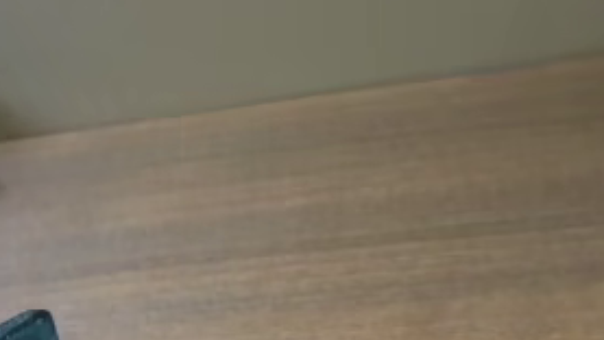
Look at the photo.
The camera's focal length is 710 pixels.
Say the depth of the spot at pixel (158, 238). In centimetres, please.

about 51.5 centimetres

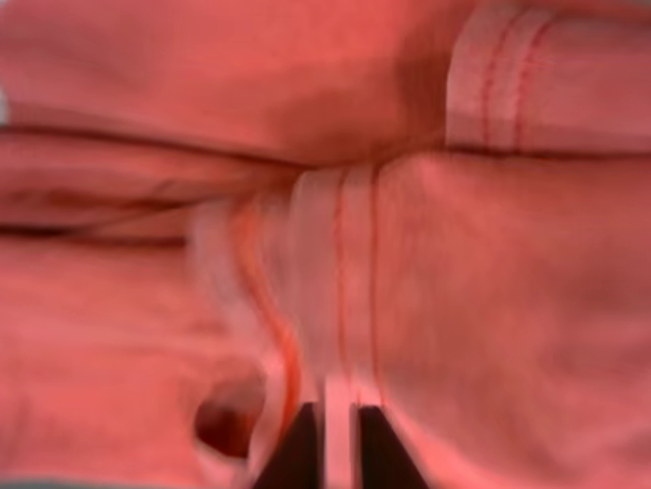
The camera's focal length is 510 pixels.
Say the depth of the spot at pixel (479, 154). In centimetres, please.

about 11.7 centimetres

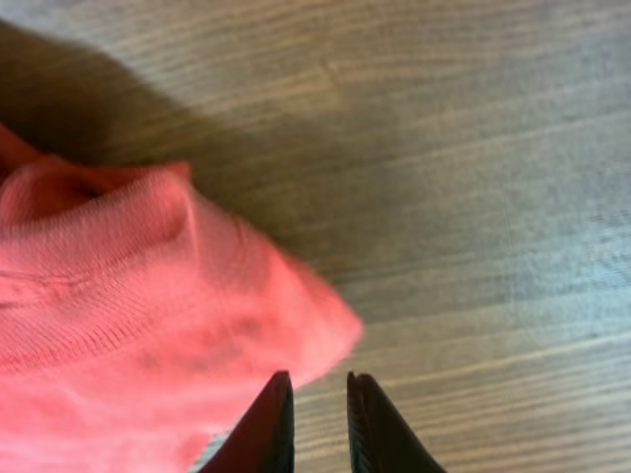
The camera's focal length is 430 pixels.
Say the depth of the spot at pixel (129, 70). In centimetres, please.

about 14.6 centimetres

